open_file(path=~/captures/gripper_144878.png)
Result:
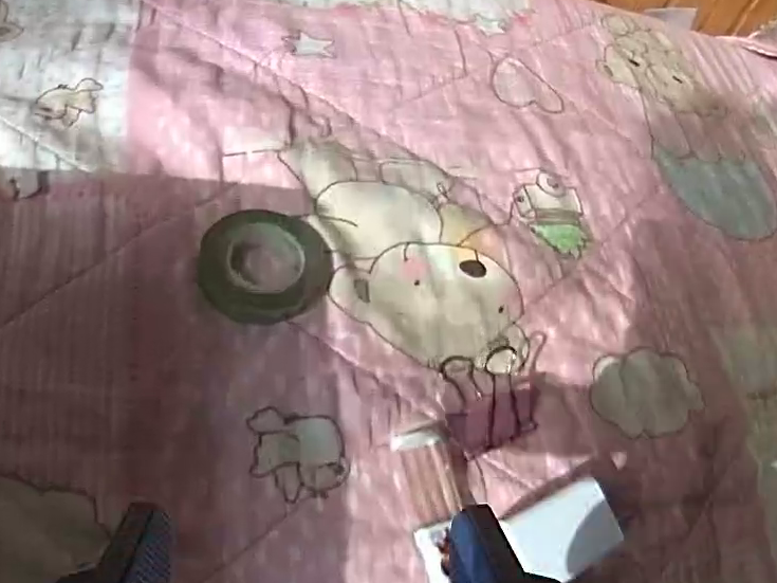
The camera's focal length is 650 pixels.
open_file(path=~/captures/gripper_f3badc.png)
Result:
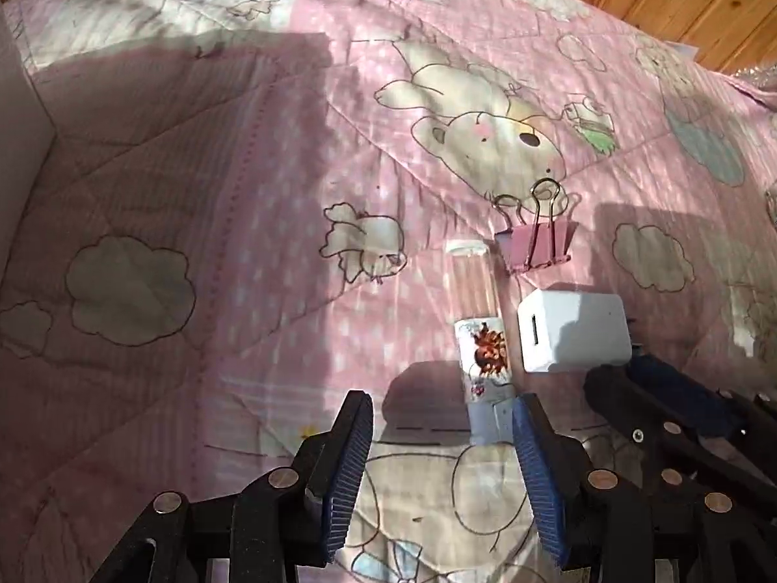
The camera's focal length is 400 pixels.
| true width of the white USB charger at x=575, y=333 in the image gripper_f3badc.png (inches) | 1.3 |
